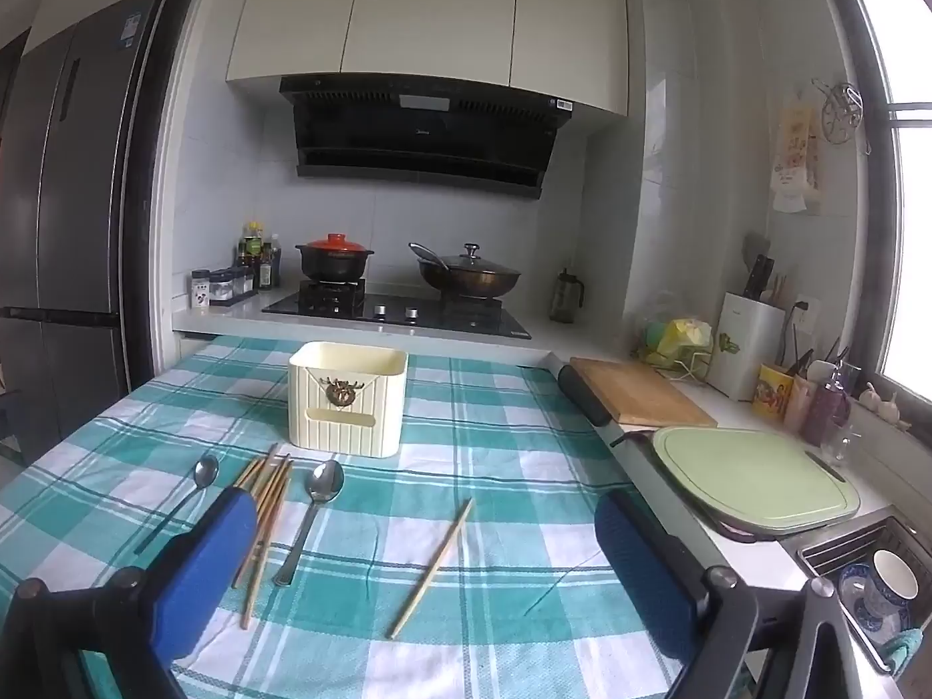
[request] I'm trying to figure out if the wooden cutting board seen at (x=629, y=389) or the cream utensil holder is closer to the camera. Which?
A. the cream utensil holder
B. the wooden cutting board
[reply] A
[request] Would a ruler show the cream utensil holder as wider than 8.7 cm?
A. No
B. Yes
[reply] B
[request] How far is the wooden cutting board seen at (x=629, y=389) to the green cutting board seen at (x=755, y=479)?
A. 19.8 cm
B. 12.0 cm
C. 32.5 cm
D. 7.3 cm
[reply] C
[request] The green cutting board seen at (x=755, y=479) — depth?
A. 63.4 cm
B. 42.5 cm
[reply] B
